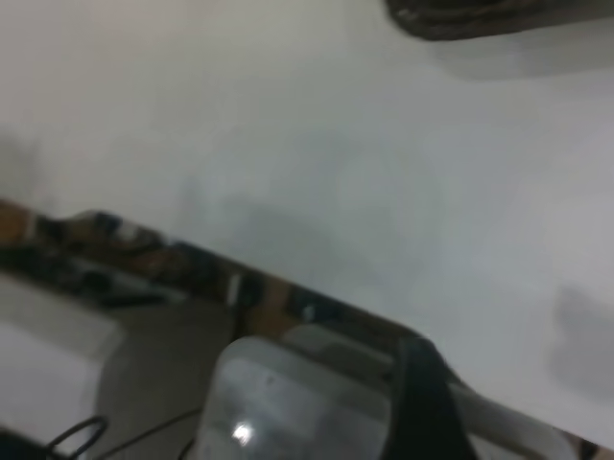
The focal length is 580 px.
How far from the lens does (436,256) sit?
15.70 inches

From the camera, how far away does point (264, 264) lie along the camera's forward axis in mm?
465

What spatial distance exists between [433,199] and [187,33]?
263mm

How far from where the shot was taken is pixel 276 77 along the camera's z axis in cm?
46.3

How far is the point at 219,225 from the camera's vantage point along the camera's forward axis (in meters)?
0.486

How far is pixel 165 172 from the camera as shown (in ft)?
1.689

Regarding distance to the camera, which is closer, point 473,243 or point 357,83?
point 473,243

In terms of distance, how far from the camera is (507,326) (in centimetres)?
37.6

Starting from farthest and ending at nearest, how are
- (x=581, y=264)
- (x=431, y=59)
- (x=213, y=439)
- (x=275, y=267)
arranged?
(x=213, y=439)
(x=275, y=267)
(x=431, y=59)
(x=581, y=264)

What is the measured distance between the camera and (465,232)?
39.0 centimetres

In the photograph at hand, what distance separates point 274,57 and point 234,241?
0.151 metres

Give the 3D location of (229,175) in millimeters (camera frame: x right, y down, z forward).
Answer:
(-60, -49, 482)

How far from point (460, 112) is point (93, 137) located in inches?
13.55

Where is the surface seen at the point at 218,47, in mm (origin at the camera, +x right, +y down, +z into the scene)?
(-70, -157, 491)

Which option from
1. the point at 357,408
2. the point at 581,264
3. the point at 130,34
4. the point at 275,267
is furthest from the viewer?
the point at 357,408

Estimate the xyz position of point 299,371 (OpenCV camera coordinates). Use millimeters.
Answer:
(-3, 192, 818)

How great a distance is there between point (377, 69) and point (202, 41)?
164 millimetres

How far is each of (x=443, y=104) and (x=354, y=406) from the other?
48.6 centimetres

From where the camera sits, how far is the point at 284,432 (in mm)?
815

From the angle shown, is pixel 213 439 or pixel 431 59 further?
pixel 213 439

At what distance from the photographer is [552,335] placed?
14.31 inches

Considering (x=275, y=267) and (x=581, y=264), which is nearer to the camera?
(x=581, y=264)

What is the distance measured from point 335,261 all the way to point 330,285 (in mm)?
18
